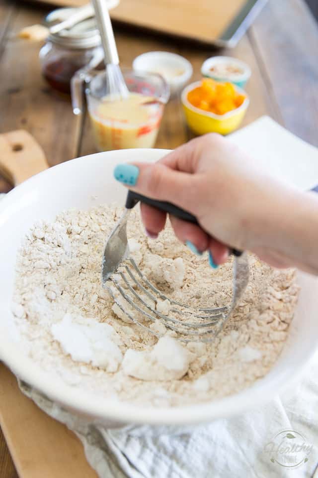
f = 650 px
Prompt: Find the depth of the small white ramekin near (163, 64). Reply in plain English.
Response: The small white ramekin near (163, 64) sits about 106 cm away.

Prompt: Would you say the point at (153, 292) or the point at (127, 138) is farther from the camera? Reply in plain English.
Response: The point at (127, 138) is the farther one.

Prompt: whether the point at (176, 111) is farther from the viewer than the point at (24, 191)
(yes/no)
Response: yes

Prompt: Distance between the yellow bowl near (210, 118) and the small white ramekin near (163, 64) please
Reply in plain English.
Response: Around 19 cm, point to point.

Prompt: Estimate how far from the lens the yellow bowl near (210, 118) is. Reply in plain English.
Response: Looks like 93 cm.

